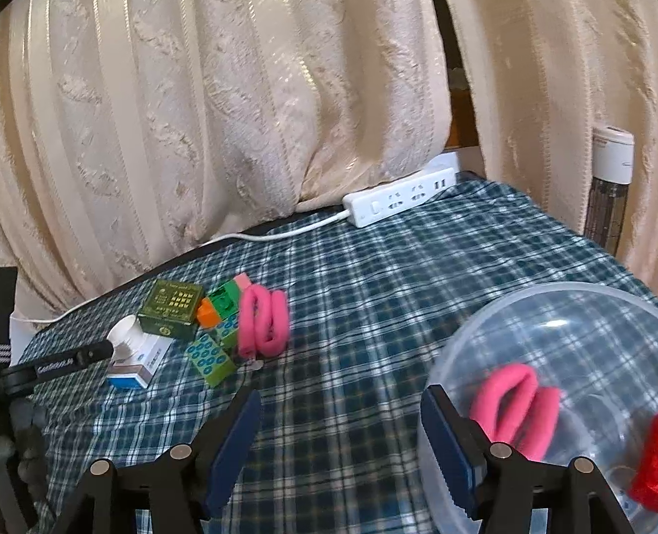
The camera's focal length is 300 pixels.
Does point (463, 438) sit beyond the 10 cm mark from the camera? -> nope
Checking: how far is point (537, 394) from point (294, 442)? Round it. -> 16 cm
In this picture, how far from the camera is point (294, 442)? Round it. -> 18 cm
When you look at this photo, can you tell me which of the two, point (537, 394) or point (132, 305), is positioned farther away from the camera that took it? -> point (132, 305)
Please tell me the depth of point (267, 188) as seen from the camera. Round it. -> 45 cm
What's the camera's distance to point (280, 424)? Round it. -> 19 cm
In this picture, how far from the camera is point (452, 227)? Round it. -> 36 cm
